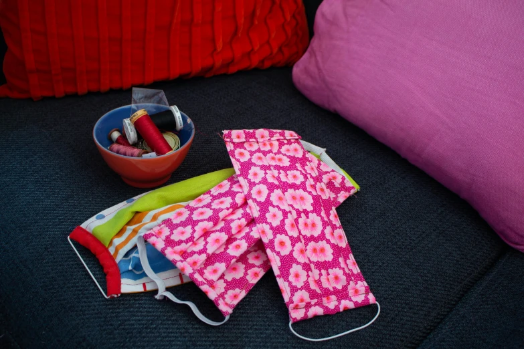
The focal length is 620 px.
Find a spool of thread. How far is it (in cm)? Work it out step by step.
Pixel: (158, 121)
Edge pixels: (124, 133), (181, 115)
Apparent span = sqrt((181 - 124)^2 + (133 - 115)^2) = 60 px
True span ≈ 6.8 cm
Depth = focal length * true span / apparent span = 620 * 6.8 / 60 = 70.3 cm
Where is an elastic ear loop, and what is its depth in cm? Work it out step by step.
Pixel: (162, 285)
Edge pixels: (136, 245), (217, 325)
Apparent span = sqrt((217 - 136)^2 + (325 - 245)^2) = 114 px
True span ≈ 11.3 cm
Depth = focal length * true span / apparent span = 620 * 11.3 / 114 = 61.5 cm
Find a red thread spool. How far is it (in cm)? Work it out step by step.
Pixel: (150, 132)
Edge pixels: (135, 113), (166, 153)
Apparent span = sqrt((166 - 135)^2 + (153 - 113)^2) = 51 px
True span ≈ 5.6 cm
Depth = focal length * true span / apparent span = 620 * 5.6 / 51 = 68.1 cm
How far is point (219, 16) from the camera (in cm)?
83.1
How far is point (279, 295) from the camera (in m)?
0.64
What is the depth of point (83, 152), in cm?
75.6
